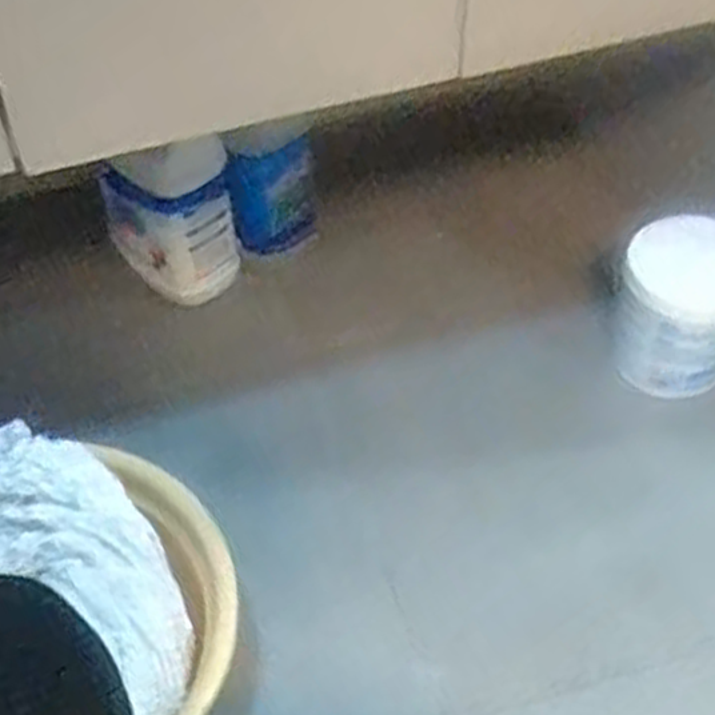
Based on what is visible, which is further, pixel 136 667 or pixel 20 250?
pixel 20 250

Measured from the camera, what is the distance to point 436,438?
3.115ft

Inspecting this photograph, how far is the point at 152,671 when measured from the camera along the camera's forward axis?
2.286ft

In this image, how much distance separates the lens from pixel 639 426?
973 millimetres

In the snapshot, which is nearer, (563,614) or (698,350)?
(563,614)

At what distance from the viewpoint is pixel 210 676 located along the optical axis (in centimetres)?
71.6

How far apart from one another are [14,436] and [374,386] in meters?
0.338

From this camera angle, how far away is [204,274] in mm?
1049

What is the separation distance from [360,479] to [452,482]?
7.9 cm

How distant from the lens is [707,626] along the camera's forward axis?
2.848 ft

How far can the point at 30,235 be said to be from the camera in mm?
1069

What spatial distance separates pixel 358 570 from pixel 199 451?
173 millimetres

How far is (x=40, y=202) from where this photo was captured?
1.056m

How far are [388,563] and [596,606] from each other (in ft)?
0.555

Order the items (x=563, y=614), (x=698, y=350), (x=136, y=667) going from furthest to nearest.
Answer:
(x=698, y=350) → (x=563, y=614) → (x=136, y=667)

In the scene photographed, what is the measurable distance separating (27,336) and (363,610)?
0.482 meters

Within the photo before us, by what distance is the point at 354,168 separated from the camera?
1034 millimetres

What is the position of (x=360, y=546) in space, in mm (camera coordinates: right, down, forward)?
(3, 161, 906)

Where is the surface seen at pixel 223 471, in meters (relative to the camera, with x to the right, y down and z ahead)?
(-0.117, 0.100, 0.927)

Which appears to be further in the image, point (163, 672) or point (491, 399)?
point (491, 399)

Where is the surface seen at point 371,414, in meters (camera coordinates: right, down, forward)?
(0.012, 0.051, 0.957)

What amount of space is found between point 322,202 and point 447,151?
129mm

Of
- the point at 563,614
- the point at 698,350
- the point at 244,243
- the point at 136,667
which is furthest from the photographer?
the point at 244,243
